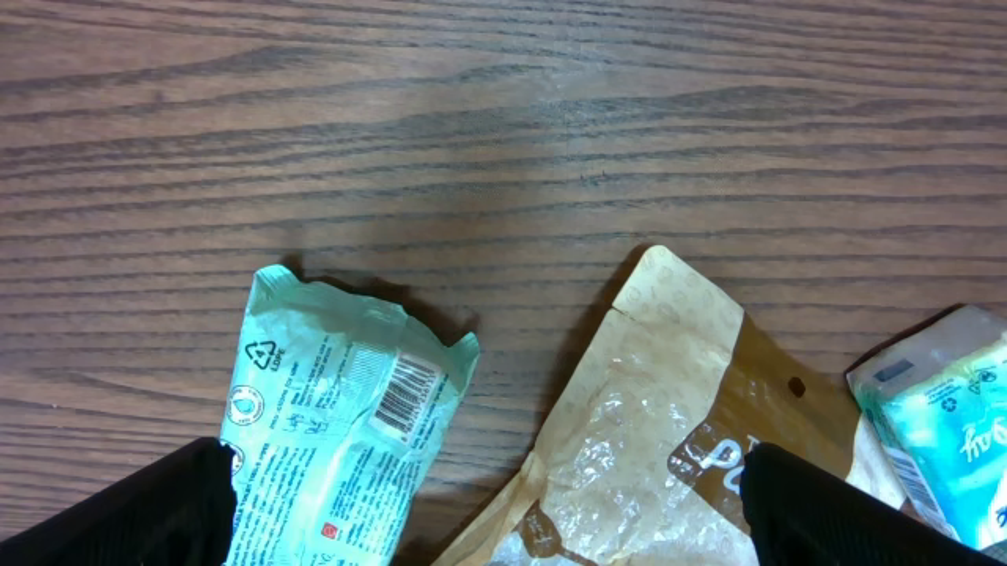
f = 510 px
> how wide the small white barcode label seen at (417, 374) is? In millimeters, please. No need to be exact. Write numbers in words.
Fourteen millimetres
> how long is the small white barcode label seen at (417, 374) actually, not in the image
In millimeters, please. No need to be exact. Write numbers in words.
Twenty-nine millimetres
